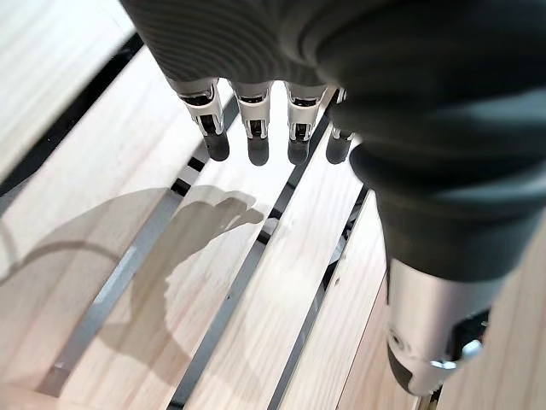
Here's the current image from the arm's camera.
> Compare the surface at (466, 340) with the surface at (354, 291): which one is closer to the camera?
[A] the surface at (354, 291)
[B] the surface at (466, 340)
[B]
> I want to know how far the surface at (319, 282) is from the camera.
[A] 56.9 cm
[B] 36.3 cm
[C] 23.1 cm
[C]
> Let me know the depth of the surface at (224, 211).
[A] 19.4 cm
[B] 5.3 cm
[C] 10.1 cm
[D] 2.8 cm
[A]
> The surface at (133, 162) is how far from the camera?
[A] 52.8 cm
[B] 16.9 cm
[C] 29.9 cm
[B]
> What distance separates the surface at (37, 137) from the surface at (130, 105)?
[A] 5.4 cm
[B] 10.2 cm
[C] 19.5 cm
[A]
> How far into the scene is the surface at (130, 105), counting from the camera?
[A] 9.7 cm
[B] 3.1 cm
[C] 17.0 cm
[D] 5.5 cm
[C]
